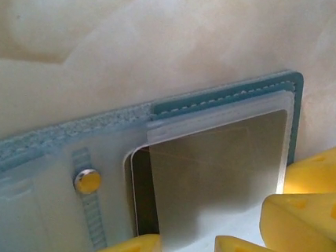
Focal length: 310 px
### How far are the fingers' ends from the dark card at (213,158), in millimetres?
29 mm

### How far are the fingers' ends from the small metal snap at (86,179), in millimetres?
38 mm

